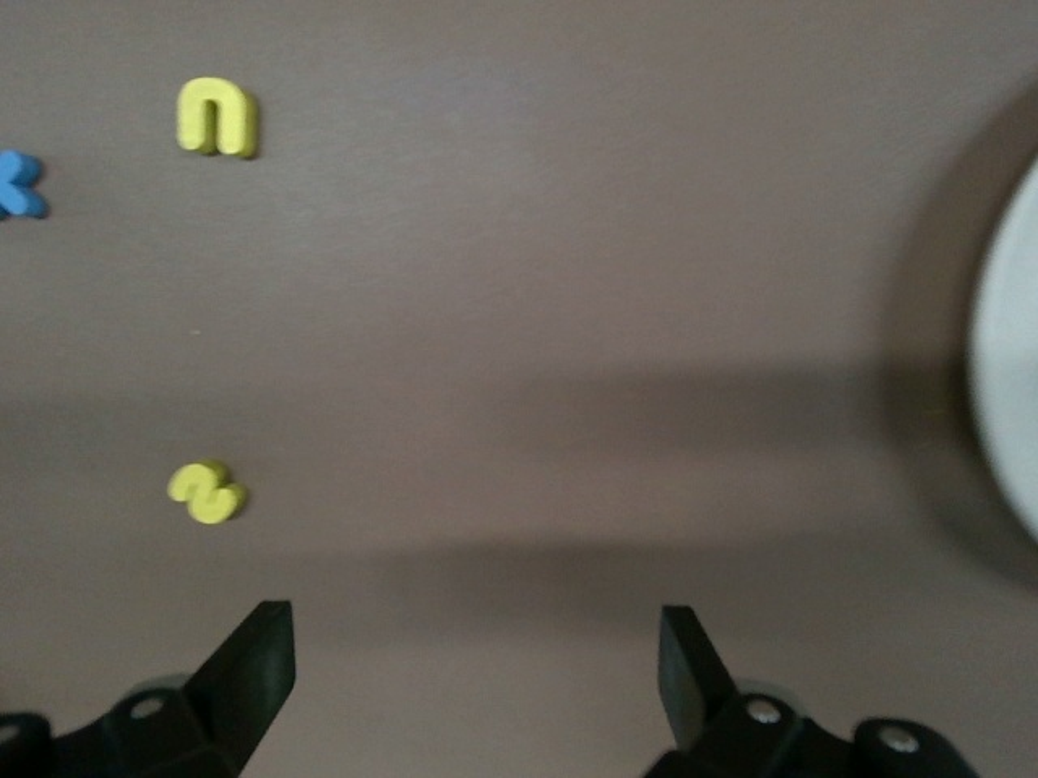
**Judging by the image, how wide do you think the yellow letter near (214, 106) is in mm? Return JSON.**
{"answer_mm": 27}

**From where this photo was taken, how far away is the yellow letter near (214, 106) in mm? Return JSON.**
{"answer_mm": 216}

